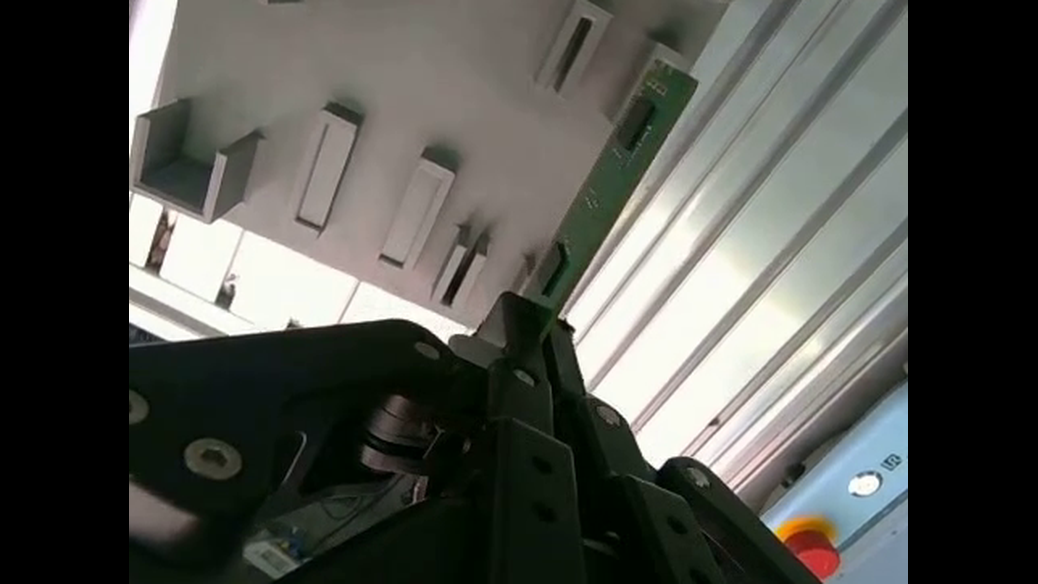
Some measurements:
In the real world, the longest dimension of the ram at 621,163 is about 6.3 cm.
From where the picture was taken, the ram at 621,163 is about 15.5 cm away.
